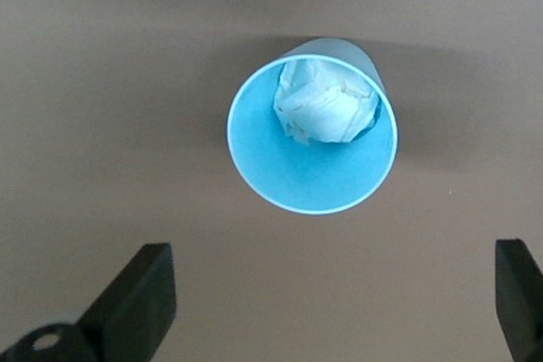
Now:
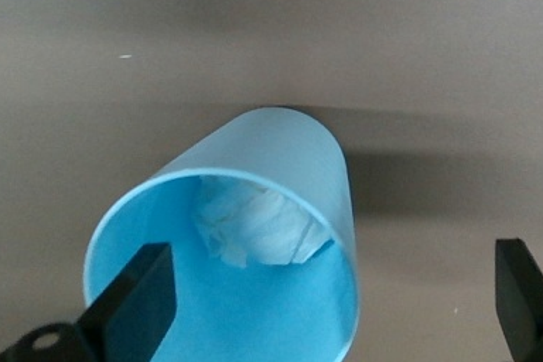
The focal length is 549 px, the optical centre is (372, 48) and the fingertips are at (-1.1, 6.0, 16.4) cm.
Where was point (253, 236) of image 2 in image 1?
[317, 121]
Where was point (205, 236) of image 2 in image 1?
[283, 122]
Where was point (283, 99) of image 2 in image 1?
[334, 33]
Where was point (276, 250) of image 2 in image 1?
[332, 130]
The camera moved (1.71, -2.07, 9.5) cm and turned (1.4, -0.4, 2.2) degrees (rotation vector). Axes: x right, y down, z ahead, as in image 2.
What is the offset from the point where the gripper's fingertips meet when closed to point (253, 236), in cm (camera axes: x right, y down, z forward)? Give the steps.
Match in image 1: (317, 121)
Lens distortion: small
With the camera's turn undone = (317, 121) rotated by (-1.4, 0.4, -2.2) degrees = (324, 137)
Disparity in y = 137 − 236 = -99 px
Pixels from centre = 137 − 48 = 89 px
Depth = (focal length × move down − pixels from centre × move ahead) ÷ disparity = (549 × (-2.07) − 89 × 9.5) ÷ (-99) = (-1136.43 − 845.5) ÷ (-99) = -1981.93 ÷ (-99) = 20.0 cm
Right of the camera = (x − centre x) × depth ÷ focal length = (253 − 372) × 20.0 ÷ 549 = -4.3 cm
Down from the camera = (y − centre y) × depth ÷ focal length = (236 − 48) × 20.0 ÷ 549 = 6.8 cm
Offset = (right, down, depth) − fingertips = (-4.3, 6.8, 20.0) − (-1.1, 6.0, 16.4) = (-3.2, 0.8, 3.6) cm
Would the fingertips close on that exact spot? no
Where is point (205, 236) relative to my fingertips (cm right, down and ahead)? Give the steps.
Match in image 1: (283, 122)
Lens distortion: small
With the camera's turn undone = (283, 122) rotated by (-1.4, 0.4, -2.2) degrees = (290, 139)
Disparity in y = 139 − 236 = -97 px
Pixels from centre = 139 − 48 = 91 px
Depth = (focal length × move down − pixels from centre × move ahead) ÷ disparity = (549 × (-2.07) − 91 × 9.5) ÷ (-97) = (-1136.43 − 864.5) ÷ (-97) = -2000.93 ÷ (-97) = 20.6 cm
Right of the camera = (x − centre x) × depth ÷ focal length = (205 − 372) × 20.6 ÷ 549 = -6.3 cm
Down from the camera = (y − centre y) × depth ÷ focal length = (236 − 48) × 20.6 ÷ 549 = 7.1 cm
Offset = (right, down, depth) − fingertips = (-6.3, 7.1, 20.6) − (-1.1, 6.0, 16.4) = (-5.2, 1.1, 4.2) cm
Would the fingertips close on that exact spot? no
